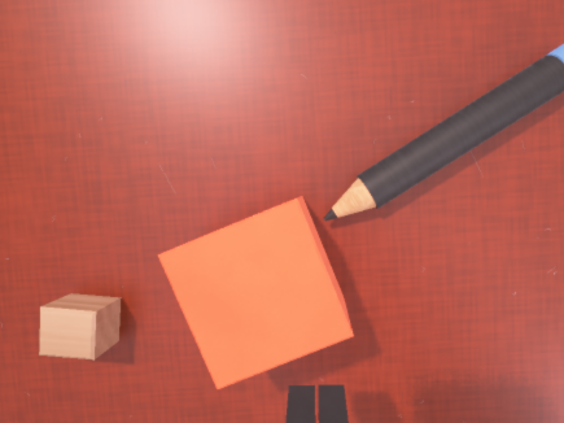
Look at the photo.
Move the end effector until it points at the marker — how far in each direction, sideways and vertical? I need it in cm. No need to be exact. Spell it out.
right seven centimetres, up eight centimetres

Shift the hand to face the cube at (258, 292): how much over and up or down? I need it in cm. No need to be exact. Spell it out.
left two centimetres, up three centimetres

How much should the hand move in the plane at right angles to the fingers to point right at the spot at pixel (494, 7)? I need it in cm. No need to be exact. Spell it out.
right nine centimetres, up fourteen centimetres

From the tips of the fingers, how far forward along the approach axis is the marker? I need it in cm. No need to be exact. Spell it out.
seven centimetres

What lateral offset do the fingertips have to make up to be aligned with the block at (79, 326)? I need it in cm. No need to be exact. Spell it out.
left eleven centimetres

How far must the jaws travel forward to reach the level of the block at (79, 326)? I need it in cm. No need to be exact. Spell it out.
five centimetres

